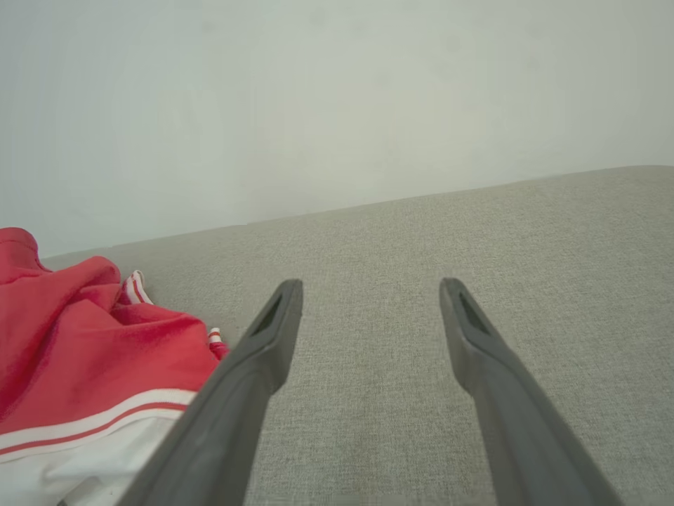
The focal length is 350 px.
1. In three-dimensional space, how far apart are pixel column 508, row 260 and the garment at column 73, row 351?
12.3 inches.
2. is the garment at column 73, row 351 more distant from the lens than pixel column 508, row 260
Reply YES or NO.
NO.
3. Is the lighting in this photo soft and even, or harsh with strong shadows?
Soft and even
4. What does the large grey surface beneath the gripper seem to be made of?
It seems to be covered in a woven fabric.
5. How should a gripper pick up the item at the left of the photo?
Pinch a raised fold and lift gently
